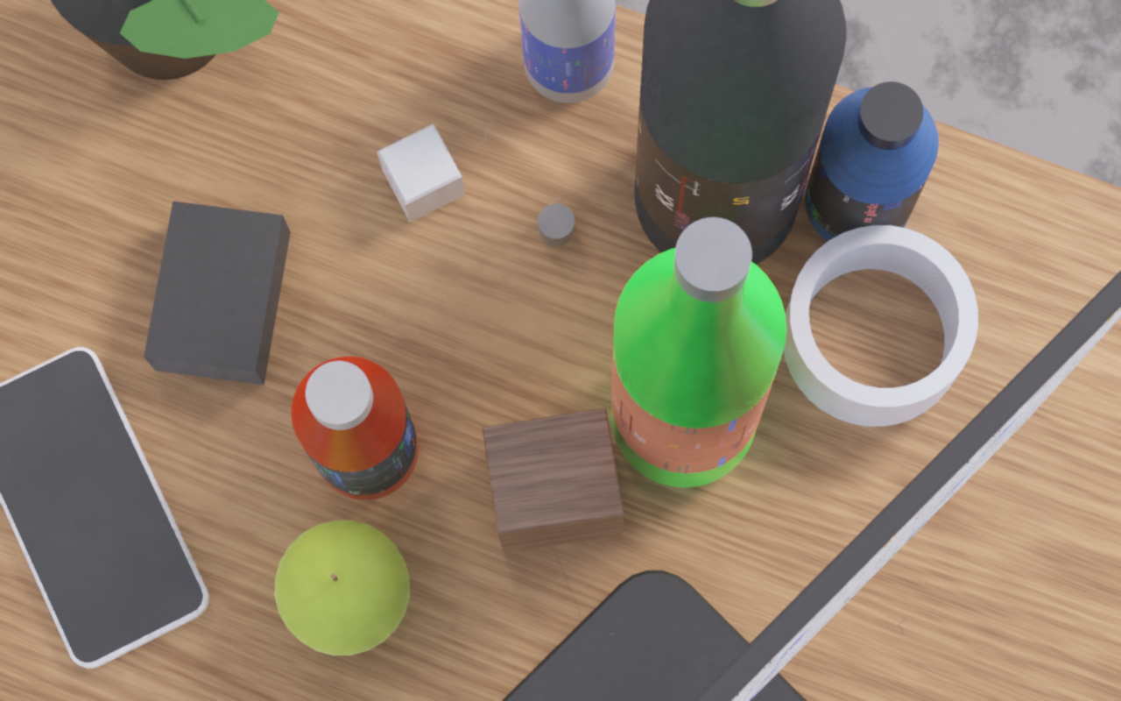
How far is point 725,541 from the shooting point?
1143mm

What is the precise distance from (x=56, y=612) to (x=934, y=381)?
0.461 m

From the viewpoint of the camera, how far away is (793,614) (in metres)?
0.671

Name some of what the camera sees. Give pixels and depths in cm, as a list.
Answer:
- cap [556,224]: 116.9 cm

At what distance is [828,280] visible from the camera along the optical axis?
1.172m

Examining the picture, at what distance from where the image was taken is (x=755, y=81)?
36.68 inches

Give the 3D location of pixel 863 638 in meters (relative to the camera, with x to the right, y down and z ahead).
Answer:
(0.154, 0.147, 1.130)

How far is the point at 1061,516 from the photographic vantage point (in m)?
1.143

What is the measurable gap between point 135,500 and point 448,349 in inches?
7.10

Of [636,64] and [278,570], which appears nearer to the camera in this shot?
[278,570]

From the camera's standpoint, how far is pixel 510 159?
3.916ft

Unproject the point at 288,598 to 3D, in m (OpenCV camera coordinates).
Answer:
(-0.133, 0.122, 1.086)

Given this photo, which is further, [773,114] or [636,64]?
[636,64]

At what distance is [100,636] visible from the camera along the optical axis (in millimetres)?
1127

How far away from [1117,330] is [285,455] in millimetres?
442

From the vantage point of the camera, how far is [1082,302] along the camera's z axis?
1.170 meters

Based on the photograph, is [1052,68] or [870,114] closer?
[870,114]

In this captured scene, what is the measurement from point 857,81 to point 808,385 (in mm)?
1038
